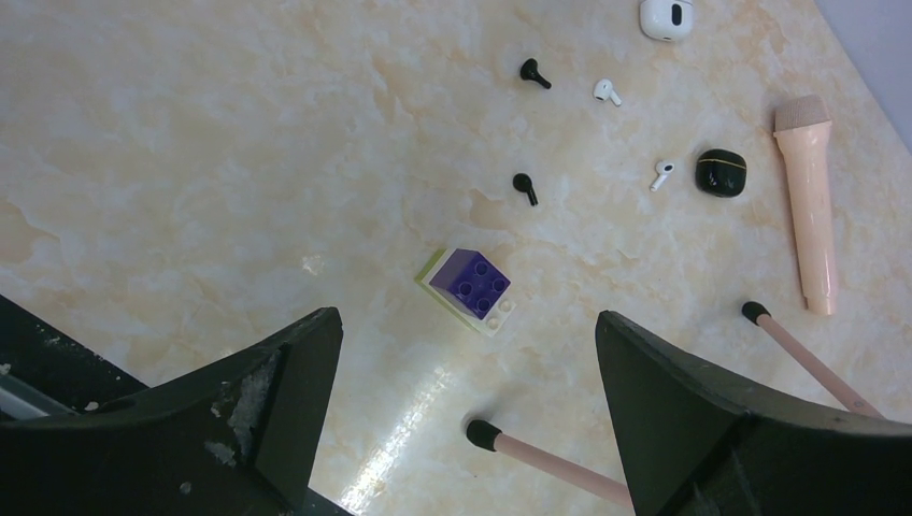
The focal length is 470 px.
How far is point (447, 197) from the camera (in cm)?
36.6
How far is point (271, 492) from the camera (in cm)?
9.8
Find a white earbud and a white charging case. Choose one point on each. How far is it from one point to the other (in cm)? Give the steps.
White earbud: at (663, 167), depth ~ 43.5 cm
White charging case: at (656, 24), depth ~ 42.1 cm
Offset in the image plane ~ 12.9 cm
Depth offset = 43.5 - 42.1 = 1.4 cm
Total distance = sqrt(offset in the image plane**2 + depth offset**2) = sqrt(12.9**2 + 1.4**2) = 13.0 cm
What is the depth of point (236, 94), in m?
0.311
